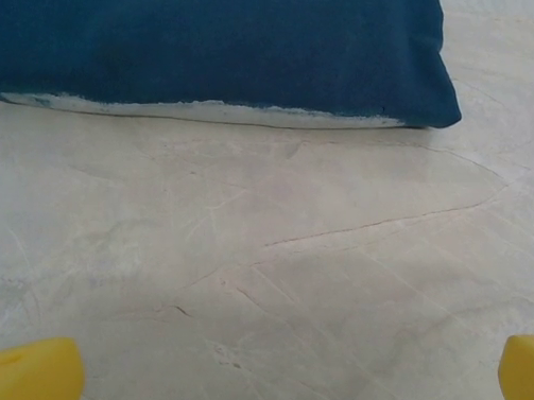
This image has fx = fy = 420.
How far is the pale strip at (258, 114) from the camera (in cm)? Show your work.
Real span ≈ 18.2 cm
Edge pixels: (0, 95), (404, 125)
Apparent span = √((404 − 0)² + (125 − 95)²) = 405 px
Depth = focal length × real span ÷ apparent span = 420 × 18.2 ÷ 405 = 18.9 cm
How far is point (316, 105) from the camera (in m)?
0.183
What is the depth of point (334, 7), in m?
0.185
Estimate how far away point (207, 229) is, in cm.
16.7
